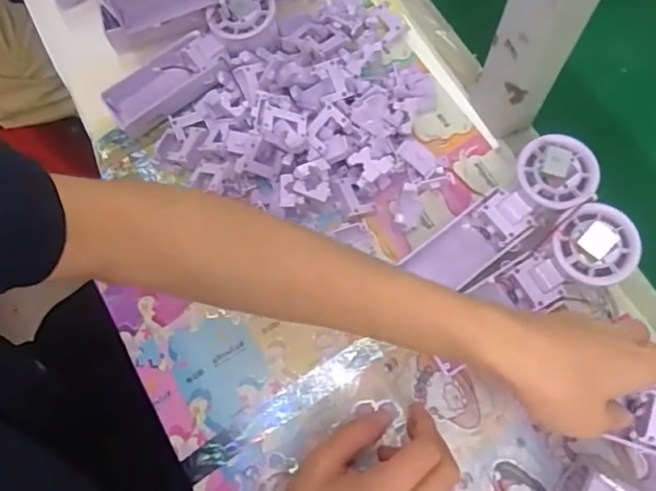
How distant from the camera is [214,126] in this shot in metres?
0.481

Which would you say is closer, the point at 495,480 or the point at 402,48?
the point at 495,480

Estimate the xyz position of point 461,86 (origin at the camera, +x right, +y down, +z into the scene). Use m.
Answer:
(0.121, -0.144, 0.500)

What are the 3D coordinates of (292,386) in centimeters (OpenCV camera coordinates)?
(-2.6, 10.3, 42.8)

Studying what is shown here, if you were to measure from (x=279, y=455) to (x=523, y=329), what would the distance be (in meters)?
0.201

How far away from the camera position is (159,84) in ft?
1.649

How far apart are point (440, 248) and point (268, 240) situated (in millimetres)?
182

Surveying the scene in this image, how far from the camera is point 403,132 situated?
17.97 inches

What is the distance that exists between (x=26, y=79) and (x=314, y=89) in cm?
52.5

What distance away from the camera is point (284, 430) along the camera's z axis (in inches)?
16.46

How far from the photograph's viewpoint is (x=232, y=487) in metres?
0.415

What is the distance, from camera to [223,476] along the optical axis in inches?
16.52

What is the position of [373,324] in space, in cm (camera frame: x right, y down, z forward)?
(2.6, 4.4, 32.1)

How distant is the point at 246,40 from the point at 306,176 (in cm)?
13.4

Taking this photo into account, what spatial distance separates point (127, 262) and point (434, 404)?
0.789ft

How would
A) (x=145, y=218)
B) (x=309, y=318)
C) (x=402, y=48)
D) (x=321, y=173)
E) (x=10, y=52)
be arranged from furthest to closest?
1. (x=10, y=52)
2. (x=402, y=48)
3. (x=321, y=173)
4. (x=309, y=318)
5. (x=145, y=218)

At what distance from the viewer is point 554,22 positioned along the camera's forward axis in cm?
35.9

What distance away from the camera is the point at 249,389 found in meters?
0.429

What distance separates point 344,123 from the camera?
0.443 m

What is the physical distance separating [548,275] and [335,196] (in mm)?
174

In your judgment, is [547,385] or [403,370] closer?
[547,385]

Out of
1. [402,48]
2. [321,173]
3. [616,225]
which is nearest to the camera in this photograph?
[616,225]

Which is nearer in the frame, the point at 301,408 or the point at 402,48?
the point at 301,408
